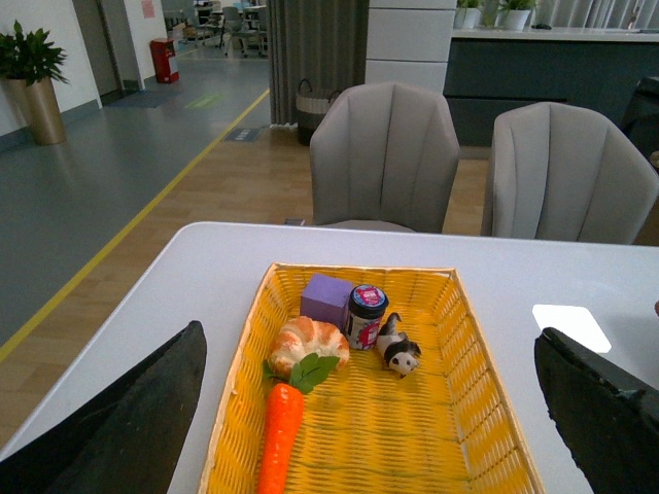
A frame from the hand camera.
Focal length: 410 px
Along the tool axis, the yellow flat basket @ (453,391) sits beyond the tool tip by 26 cm.
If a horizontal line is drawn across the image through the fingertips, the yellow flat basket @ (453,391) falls below it.
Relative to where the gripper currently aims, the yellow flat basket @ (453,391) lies 14 cm right and 32 cm down.
